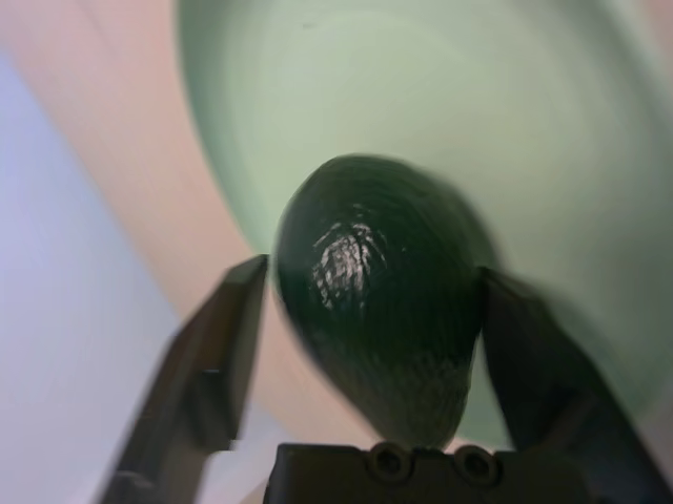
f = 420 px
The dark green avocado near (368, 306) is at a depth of 10.5 centimetres.
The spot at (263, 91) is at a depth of 16.9 centimetres.
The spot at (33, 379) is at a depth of 45.7 centimetres.
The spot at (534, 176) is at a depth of 10.5 centimetres.
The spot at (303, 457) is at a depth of 6.0 centimetres.
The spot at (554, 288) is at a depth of 12.0 centimetres.
